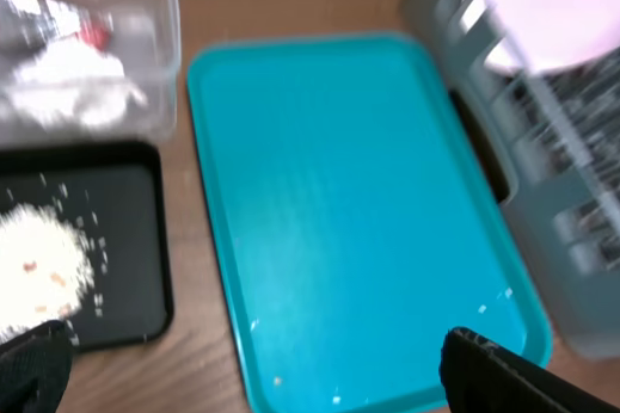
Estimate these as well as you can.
remaining stroke from the fingertips to the teal tray at (369, 258) ... 0.26 meters
fingertip approach offset of the dish rack at (556, 125) ... 0.29 meters
the teal tray at (369, 258) horizontal side vs hand ... right
